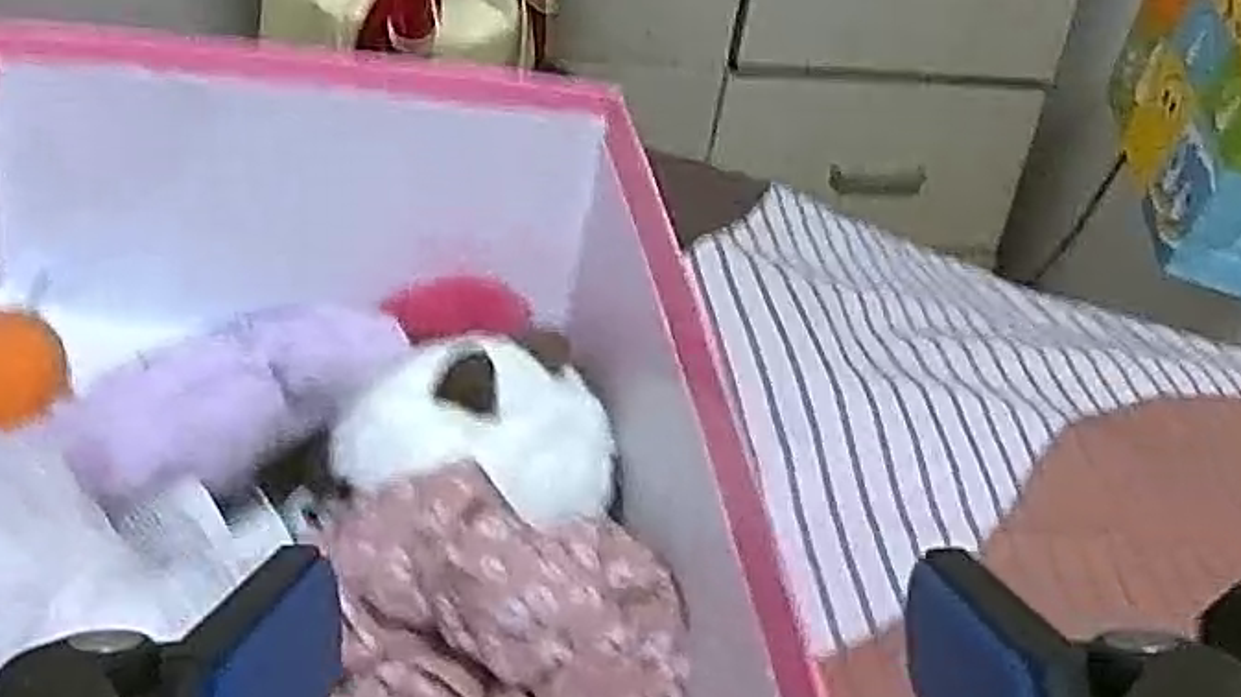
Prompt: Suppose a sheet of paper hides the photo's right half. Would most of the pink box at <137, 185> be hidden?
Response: No.

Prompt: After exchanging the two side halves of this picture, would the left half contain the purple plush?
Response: No.

